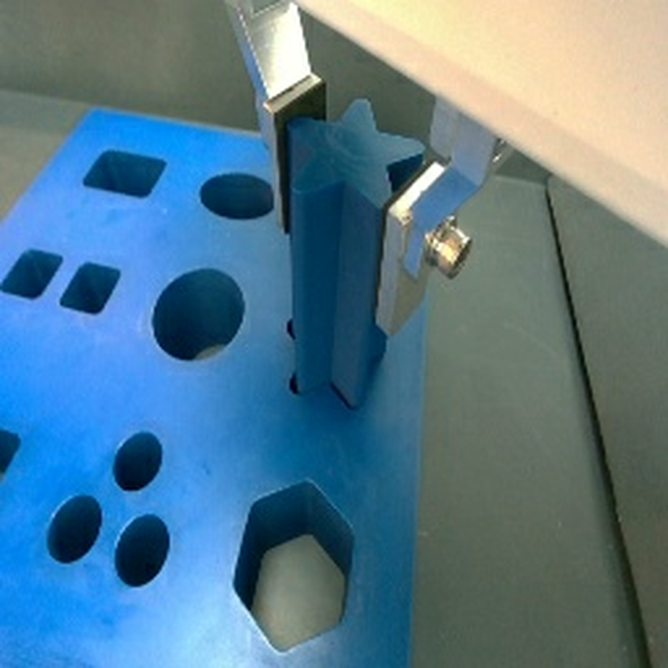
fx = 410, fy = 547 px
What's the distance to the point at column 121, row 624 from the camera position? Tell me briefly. It's roughly 13.3 centimetres from the lens.
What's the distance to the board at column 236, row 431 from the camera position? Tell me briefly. It's roughly 16.7 centimetres from the lens.
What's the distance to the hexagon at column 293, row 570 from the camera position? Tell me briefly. It's roughly 18.9 centimetres from the lens.
